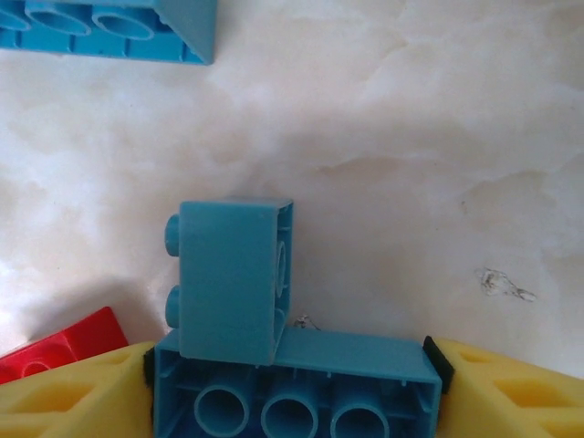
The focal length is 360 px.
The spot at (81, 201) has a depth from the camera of 10.5 centimetres.
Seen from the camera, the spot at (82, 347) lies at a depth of 9.2 centimetres.
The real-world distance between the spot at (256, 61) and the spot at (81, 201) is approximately 6.5 centimetres.
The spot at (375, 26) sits 9.1 centimetres from the camera.
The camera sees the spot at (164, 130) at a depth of 10.0 centimetres.
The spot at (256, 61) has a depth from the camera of 9.6 centimetres.
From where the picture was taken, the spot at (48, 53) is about 10.1 centimetres away.
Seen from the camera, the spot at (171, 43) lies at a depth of 9.5 centimetres.
